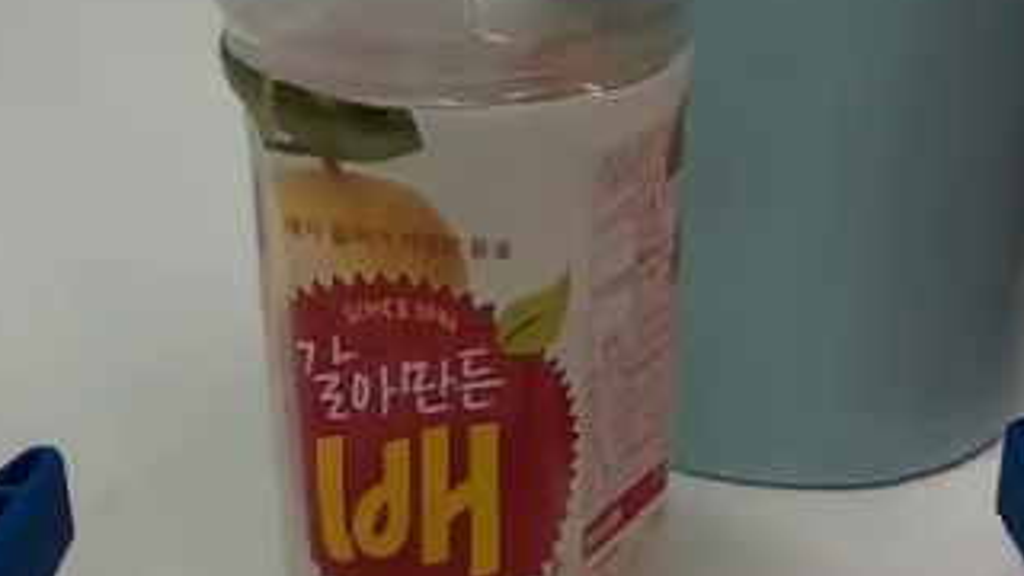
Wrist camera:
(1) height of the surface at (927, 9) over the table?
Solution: 5 inches.
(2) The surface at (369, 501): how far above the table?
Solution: 3 inches.
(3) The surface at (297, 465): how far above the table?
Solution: 3 inches.
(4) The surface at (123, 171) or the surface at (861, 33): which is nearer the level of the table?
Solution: The surface at (123, 171).
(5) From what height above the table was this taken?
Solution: 8 inches.
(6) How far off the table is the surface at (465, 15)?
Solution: 6 inches.
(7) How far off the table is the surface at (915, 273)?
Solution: 2 inches.
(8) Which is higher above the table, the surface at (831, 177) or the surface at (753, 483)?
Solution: The surface at (831, 177).
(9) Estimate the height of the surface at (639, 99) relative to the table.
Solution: 5 inches.
